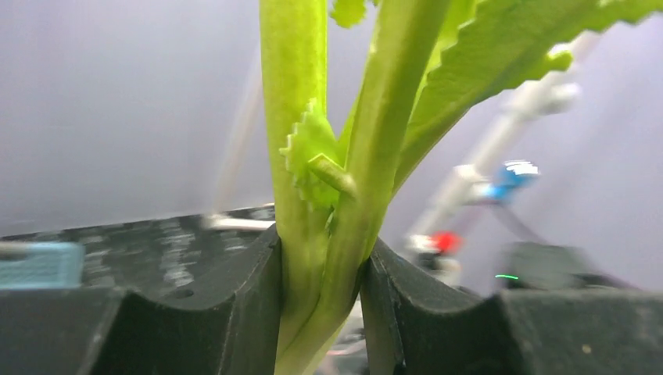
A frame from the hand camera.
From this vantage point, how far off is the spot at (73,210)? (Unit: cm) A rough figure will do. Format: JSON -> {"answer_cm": 65}
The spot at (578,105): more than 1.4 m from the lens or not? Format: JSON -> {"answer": false}
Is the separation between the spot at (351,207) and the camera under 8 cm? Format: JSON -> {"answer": false}
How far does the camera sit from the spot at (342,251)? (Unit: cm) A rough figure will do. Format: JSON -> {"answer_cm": 11}
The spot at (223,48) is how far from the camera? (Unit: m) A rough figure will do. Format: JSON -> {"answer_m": 0.62}
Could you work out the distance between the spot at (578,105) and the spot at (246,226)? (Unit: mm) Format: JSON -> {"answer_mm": 781}
